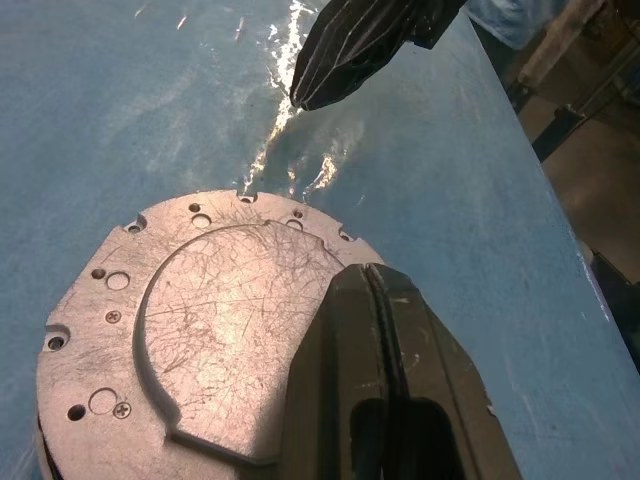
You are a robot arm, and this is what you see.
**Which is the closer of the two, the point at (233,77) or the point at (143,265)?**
The point at (143,265)

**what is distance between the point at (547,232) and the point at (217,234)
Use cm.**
~19.3 cm

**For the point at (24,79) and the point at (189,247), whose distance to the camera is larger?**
The point at (24,79)

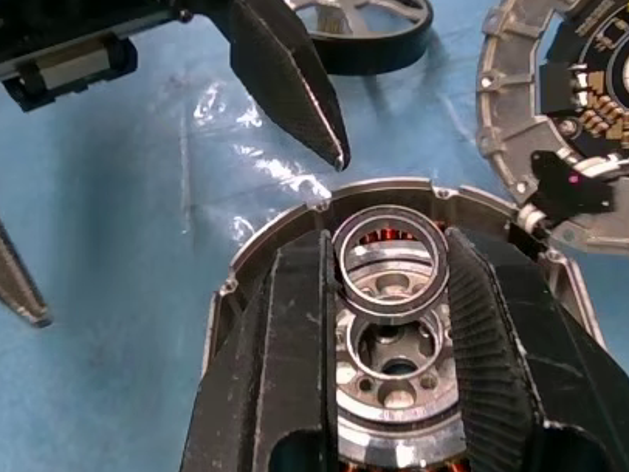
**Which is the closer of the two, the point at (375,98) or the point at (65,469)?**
The point at (65,469)

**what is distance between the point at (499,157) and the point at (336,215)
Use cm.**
~4.7 cm

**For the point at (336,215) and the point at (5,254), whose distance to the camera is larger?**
The point at (336,215)

